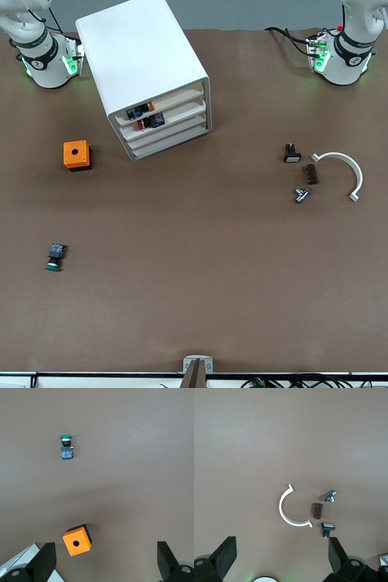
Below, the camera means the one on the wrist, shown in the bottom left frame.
The real-world width of the orange box near (77, 540) is close to 83 millimetres.
